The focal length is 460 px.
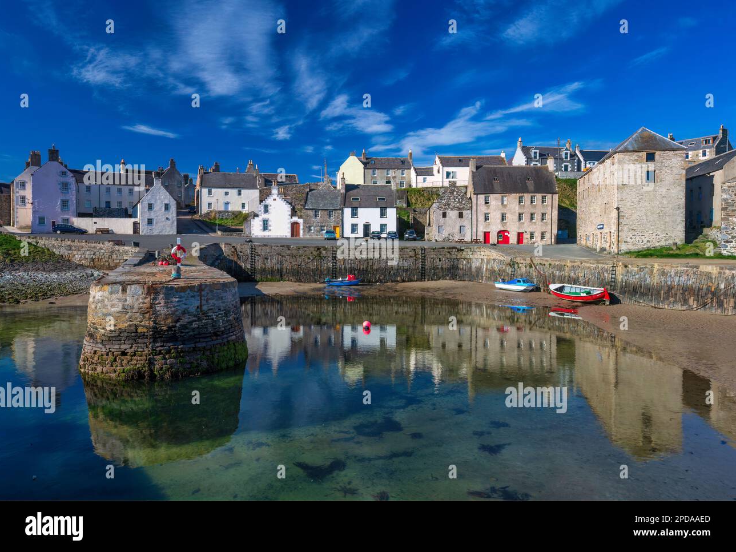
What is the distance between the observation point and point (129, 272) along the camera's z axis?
18.9 metres

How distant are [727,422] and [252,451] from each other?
12131 mm

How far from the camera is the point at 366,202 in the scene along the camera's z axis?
5625 cm

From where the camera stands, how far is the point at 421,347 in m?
20.0

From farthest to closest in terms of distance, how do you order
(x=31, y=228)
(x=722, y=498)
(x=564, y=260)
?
(x=31, y=228) → (x=564, y=260) → (x=722, y=498)

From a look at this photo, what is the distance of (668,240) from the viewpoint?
1361 inches

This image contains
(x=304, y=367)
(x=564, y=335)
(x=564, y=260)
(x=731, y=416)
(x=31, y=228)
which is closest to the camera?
(x=731, y=416)

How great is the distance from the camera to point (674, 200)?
34.2 meters

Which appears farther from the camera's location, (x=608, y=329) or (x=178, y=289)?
(x=608, y=329)

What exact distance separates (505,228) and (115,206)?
52880 millimetres

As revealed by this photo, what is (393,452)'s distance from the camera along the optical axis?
10540 millimetres

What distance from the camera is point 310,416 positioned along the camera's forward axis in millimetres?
12531

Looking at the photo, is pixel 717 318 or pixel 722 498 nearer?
pixel 722 498

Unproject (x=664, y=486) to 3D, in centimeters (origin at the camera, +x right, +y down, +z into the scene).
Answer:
(588, 417, 916)

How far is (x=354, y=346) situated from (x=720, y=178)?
32312 mm

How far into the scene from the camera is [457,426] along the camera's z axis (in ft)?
39.1

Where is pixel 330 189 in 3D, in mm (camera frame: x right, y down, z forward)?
(-4704, -11019, 58527)

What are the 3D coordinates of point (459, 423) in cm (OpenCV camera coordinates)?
(241, 386, 1210)

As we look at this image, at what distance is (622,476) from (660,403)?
510cm

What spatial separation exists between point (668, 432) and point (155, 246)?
34.7m

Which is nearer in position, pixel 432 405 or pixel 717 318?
pixel 432 405

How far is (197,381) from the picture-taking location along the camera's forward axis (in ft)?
48.1

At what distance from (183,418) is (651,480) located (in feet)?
36.1
